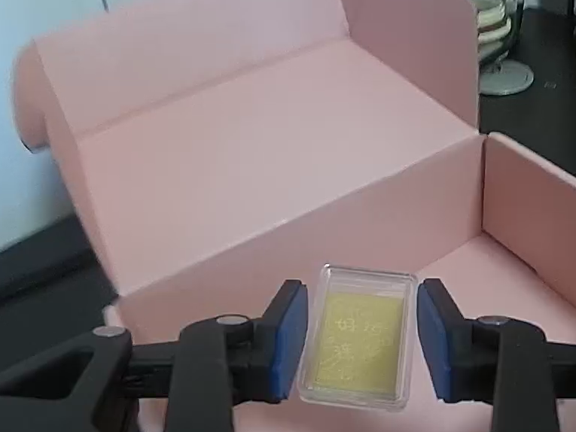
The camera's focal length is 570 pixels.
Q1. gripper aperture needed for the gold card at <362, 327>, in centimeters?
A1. 2.1

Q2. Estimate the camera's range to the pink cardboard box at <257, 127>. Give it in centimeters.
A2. 25.6

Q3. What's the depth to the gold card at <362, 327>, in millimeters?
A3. 140

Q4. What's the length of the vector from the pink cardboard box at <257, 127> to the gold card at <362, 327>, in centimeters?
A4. 13.9

